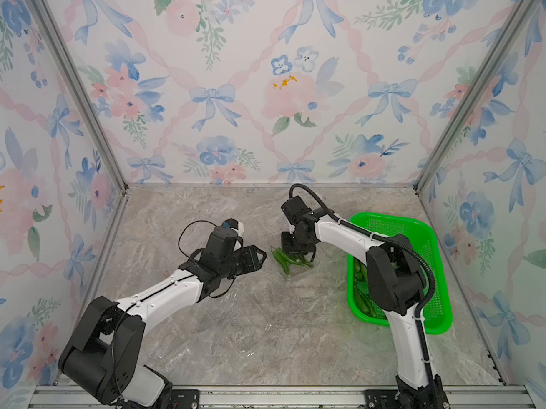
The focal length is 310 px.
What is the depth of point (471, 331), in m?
0.884
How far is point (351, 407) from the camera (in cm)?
77.5
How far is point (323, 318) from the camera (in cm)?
90.1
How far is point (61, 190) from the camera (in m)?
0.882
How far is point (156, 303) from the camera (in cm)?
52.0
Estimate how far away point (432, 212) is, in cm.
119.0
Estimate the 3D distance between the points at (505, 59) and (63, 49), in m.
1.204
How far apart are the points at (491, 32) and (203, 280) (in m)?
0.988
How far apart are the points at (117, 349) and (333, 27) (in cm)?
89.7
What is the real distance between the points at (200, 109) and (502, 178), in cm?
91.1
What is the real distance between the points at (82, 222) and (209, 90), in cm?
58.9
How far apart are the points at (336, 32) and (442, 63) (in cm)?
33.0
